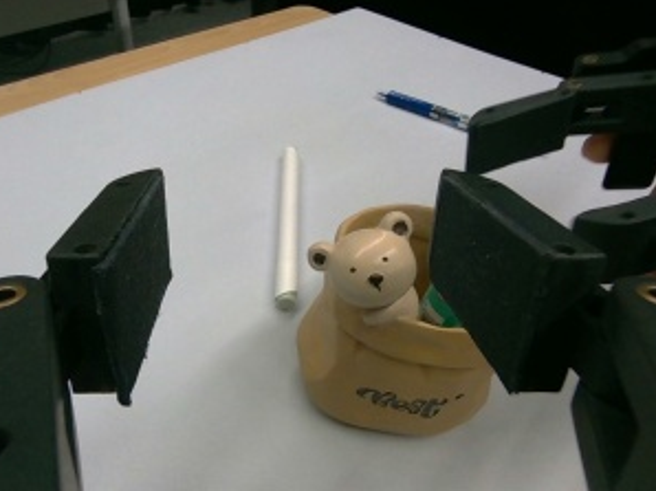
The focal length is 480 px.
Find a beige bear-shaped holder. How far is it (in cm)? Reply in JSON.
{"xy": [397, 375], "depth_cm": 17.7}
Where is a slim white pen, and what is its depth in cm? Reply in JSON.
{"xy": [287, 252], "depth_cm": 27.9}
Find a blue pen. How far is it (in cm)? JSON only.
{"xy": [408, 102], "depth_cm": 42.7}
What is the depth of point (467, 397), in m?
0.186
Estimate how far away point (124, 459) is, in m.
0.198
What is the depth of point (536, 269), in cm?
7.3
